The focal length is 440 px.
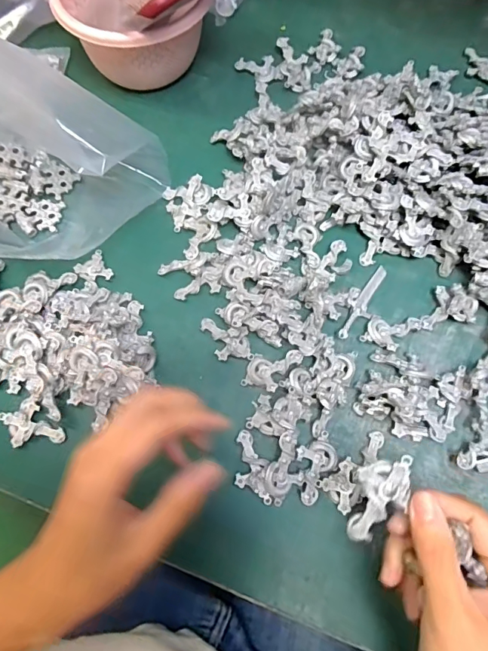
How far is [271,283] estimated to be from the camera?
36.8cm

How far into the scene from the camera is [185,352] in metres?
0.37

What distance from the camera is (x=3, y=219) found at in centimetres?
38.7

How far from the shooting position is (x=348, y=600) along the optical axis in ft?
1.04

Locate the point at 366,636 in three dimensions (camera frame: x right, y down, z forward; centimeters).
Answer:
(7.9, 20.2, 31.2)

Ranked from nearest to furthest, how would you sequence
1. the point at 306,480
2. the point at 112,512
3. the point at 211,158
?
the point at 112,512
the point at 306,480
the point at 211,158

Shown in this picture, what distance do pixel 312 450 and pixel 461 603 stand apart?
0.429 feet

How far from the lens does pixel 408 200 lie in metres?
0.38

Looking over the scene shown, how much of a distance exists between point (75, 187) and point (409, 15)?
1.353 ft

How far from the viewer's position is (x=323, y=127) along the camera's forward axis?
1.303 ft

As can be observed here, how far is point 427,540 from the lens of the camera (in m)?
0.24

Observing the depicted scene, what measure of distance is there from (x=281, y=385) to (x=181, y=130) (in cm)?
27.9

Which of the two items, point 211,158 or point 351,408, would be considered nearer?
point 351,408

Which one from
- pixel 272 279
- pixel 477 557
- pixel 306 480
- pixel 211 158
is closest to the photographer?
pixel 477 557

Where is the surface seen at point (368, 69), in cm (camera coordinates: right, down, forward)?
(13.0, -27.1, 46.3)

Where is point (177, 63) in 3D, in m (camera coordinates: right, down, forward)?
(-0.067, -0.262, 0.423)

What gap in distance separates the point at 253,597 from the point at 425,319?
24.7 centimetres

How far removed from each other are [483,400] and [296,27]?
424 mm

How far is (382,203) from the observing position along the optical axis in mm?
384

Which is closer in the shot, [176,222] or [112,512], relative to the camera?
[112,512]

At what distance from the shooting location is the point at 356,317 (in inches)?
14.77

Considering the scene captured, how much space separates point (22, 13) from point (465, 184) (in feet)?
1.58

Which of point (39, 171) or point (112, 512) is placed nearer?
point (112, 512)
